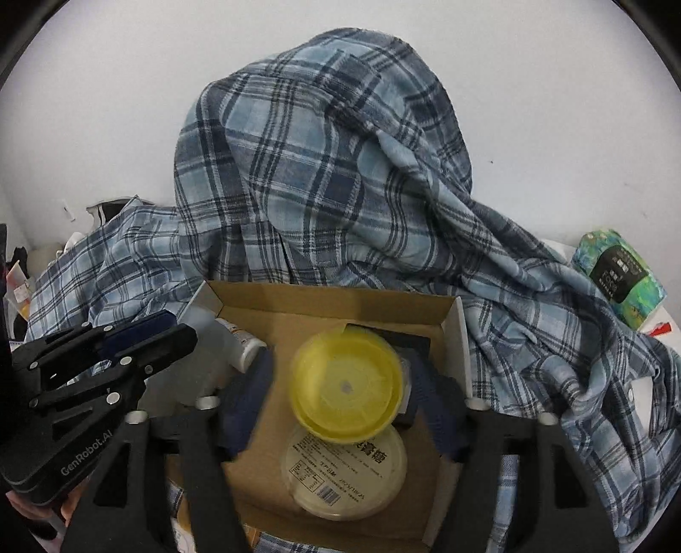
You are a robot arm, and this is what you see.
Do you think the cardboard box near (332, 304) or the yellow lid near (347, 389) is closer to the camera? The yellow lid is nearer.
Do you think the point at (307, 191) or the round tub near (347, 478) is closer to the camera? The round tub near (347, 478) is nearer.
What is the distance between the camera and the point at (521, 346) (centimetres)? About 16.5 cm.
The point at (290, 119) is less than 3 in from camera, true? No.
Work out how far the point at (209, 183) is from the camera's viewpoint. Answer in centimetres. 17.2 cm, roughly.
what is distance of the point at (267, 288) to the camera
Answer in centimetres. Roughly 22.8 cm from the viewpoint.
